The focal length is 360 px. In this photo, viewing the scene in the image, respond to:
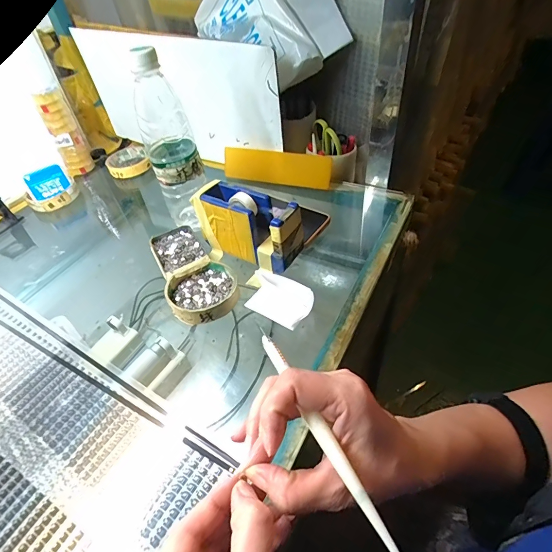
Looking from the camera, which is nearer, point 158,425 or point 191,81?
point 158,425

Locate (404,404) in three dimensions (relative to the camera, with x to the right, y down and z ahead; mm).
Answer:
(405, 405, 1129)

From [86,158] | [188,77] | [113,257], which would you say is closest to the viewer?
[188,77]

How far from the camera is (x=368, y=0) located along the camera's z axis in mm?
480

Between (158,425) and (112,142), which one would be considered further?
(112,142)

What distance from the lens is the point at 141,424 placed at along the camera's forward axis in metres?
0.315

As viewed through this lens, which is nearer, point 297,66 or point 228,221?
point 228,221

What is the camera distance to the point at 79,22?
25.67 inches

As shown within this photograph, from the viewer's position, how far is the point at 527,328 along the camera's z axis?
5.135 ft

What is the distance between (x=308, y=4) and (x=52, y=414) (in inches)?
23.82

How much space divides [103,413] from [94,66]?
658 mm

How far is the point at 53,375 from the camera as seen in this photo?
36.2cm

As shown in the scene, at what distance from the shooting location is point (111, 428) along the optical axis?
315 mm

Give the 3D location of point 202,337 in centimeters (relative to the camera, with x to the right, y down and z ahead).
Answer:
(-12.4, 10.4, 60.7)

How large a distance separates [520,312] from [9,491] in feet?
5.780

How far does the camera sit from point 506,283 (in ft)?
4.944

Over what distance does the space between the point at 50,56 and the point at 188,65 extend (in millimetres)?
305

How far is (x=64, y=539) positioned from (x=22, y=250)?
1.743ft

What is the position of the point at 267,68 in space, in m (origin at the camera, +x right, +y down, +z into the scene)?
(-0.011, -0.287, 0.496)

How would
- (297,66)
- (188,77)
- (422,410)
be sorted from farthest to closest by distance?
(422,410), (188,77), (297,66)

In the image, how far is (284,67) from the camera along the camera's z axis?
0.536 metres

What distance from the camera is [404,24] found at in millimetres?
404

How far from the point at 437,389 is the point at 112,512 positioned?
1.102m
